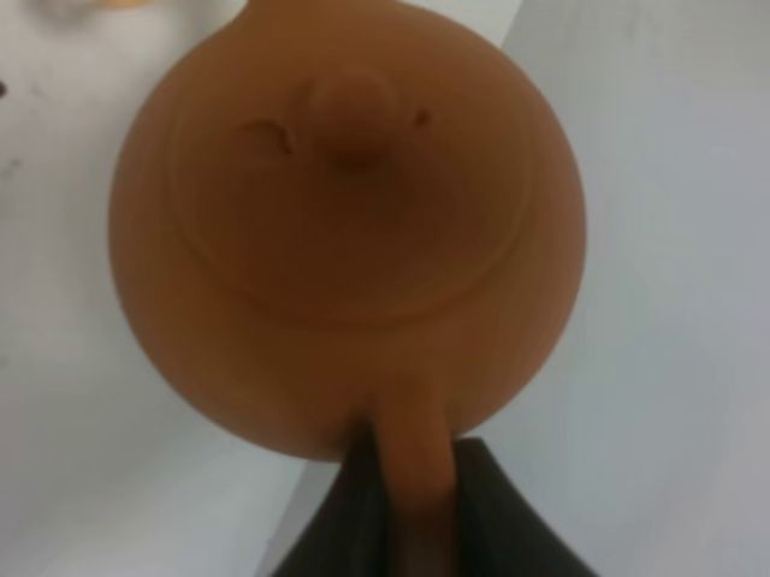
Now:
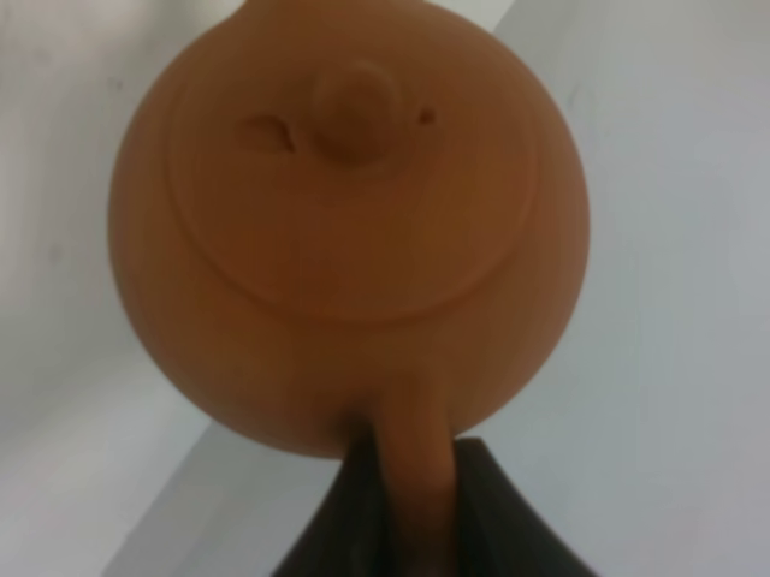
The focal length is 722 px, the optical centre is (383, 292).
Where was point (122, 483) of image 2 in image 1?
[248, 497]
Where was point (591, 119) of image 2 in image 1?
[650, 49]
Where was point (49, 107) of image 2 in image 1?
[104, 155]
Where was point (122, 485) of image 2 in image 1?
[248, 498]
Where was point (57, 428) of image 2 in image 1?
[176, 454]
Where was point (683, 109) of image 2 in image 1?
[749, 17]
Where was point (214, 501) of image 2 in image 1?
hidden
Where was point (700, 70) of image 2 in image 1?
out of view
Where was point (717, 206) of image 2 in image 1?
out of view
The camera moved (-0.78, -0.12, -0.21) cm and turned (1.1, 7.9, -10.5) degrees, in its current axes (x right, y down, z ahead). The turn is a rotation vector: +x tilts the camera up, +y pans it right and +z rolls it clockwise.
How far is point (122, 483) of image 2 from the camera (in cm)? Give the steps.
Same point in image 1: (248, 497)
Lens distortion: small
With the camera's turn undone = (248, 497) rotated by (-1.1, -7.9, 10.5) degrees = (102, 482)
Shift in x = 102 − 122 = -20 px
Pixels from centre = 102 − 383 = -281 px
Depth = (focal length × move right − pixels from centre × move ahead) / shift = (722 × (-0.78) − (-281) × (-0.21)) / (-20) = (-563.16 − 59.01) / (-20) = -622.17 / (-20) = 31.1 cm
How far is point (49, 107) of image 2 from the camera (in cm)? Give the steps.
Same point in image 1: (104, 155)
Lens distortion: small
With the camera's turn undone = (104, 155) rotated by (-1.1, -7.9, 10.5) degrees = (16, 100)
Shift in x = 16 − 49 = -33 px
Pixels from centre = 16 − 383 = -367 px
Depth = (focal length × move right − pixels from centre × move ahead) / shift = (722 × (-0.78) − (-367) × (-0.21)) / (-33) = (-563.16 − 77.07) / (-33) = -640.23 / (-33) = 19.4 cm
